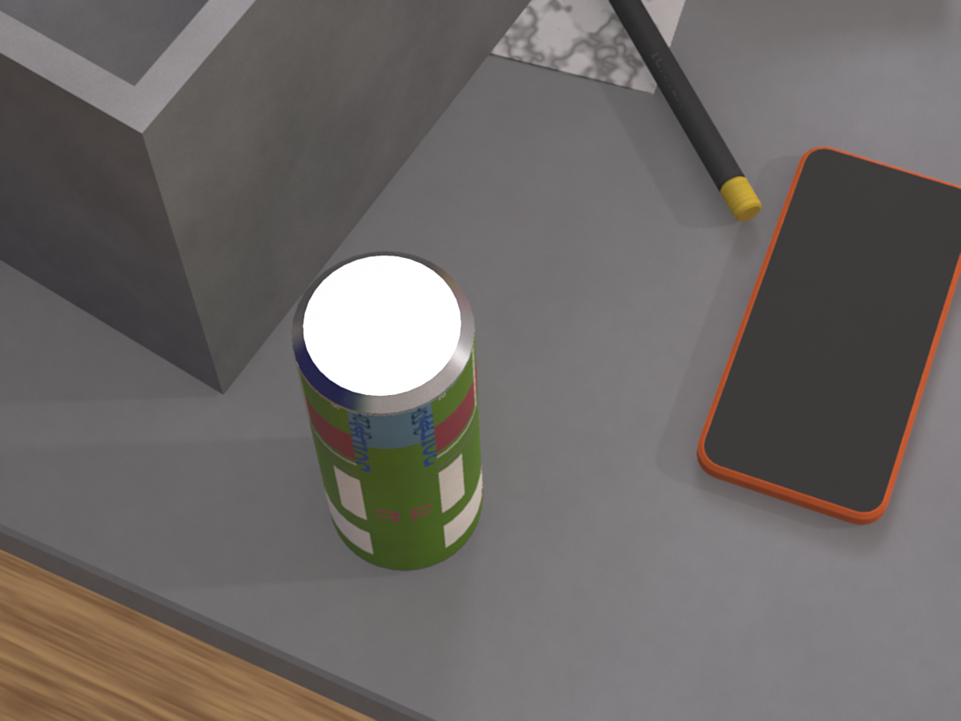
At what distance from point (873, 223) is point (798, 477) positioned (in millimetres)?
106

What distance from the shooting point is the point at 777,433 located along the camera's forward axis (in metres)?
0.70

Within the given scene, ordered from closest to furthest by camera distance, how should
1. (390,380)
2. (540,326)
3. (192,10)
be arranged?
(390,380) → (540,326) → (192,10)

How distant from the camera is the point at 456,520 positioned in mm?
659

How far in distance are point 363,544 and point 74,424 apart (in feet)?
0.40

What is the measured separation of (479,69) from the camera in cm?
77.7

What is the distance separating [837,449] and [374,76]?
20.5 cm

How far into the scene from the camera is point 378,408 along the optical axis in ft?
1.86

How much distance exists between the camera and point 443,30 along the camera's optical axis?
72.3 cm

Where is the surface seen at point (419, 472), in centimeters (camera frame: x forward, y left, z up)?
(60.9, 1.9, -3.4)

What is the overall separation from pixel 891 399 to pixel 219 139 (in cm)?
25.5

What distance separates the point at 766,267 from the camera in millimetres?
726

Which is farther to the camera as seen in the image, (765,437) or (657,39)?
(657,39)

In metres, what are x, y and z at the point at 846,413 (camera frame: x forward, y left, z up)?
(0.699, -0.128, -0.019)

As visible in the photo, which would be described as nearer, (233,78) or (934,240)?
(233,78)

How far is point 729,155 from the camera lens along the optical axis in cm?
74.3

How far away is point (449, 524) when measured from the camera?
657 mm

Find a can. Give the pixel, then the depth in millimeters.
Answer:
(392, 406), 567 millimeters
